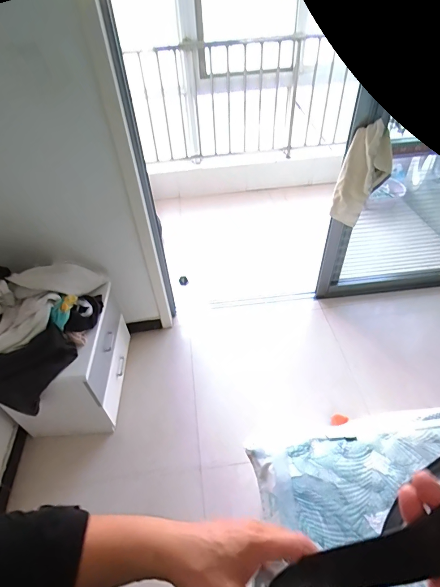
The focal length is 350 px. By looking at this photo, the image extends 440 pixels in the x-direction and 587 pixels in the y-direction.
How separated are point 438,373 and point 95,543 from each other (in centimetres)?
182.6

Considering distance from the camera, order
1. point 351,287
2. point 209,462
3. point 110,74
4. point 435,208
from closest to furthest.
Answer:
point 110,74 < point 209,462 < point 351,287 < point 435,208

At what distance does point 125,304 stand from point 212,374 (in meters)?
0.59

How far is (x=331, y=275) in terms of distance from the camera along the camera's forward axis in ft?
6.58

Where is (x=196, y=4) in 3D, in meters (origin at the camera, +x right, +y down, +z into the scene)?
(-0.153, -1.842, 2.204)

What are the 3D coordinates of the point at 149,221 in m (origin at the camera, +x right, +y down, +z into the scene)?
(-0.334, -0.343, 1.635)

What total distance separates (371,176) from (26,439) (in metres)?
1.88

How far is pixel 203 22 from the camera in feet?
7.52

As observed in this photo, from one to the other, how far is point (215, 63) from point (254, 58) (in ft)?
0.91

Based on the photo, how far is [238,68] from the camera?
2.44 meters

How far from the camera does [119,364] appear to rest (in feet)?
5.43

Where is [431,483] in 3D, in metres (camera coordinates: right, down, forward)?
(0.149, 0.134, 0.243)

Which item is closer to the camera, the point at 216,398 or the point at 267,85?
the point at 216,398

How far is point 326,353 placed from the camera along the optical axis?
1792mm

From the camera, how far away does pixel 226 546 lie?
0.34 meters

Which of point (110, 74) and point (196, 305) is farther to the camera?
point (196, 305)

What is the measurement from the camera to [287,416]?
152.4 cm

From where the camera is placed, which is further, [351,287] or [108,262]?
[351,287]

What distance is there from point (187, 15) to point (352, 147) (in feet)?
5.45

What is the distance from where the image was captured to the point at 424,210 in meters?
2.40

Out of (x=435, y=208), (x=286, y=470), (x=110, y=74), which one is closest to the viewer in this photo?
(x=286, y=470)

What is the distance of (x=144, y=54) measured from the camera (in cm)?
236.1

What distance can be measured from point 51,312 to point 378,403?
4.722ft
